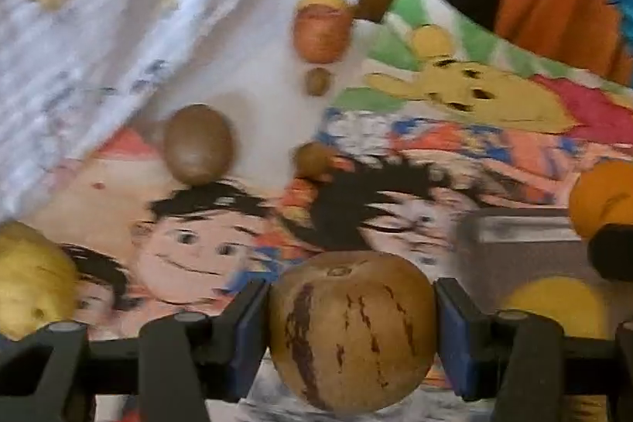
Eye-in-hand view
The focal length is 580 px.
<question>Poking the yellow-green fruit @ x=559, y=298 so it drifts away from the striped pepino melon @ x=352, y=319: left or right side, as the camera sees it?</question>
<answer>left</answer>
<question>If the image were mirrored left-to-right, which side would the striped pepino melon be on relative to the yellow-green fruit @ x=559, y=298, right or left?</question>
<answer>right</answer>
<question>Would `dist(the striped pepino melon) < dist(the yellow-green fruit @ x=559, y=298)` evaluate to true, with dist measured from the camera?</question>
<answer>yes</answer>
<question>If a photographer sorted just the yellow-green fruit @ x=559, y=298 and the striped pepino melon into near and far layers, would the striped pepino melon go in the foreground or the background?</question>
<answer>the foreground</answer>
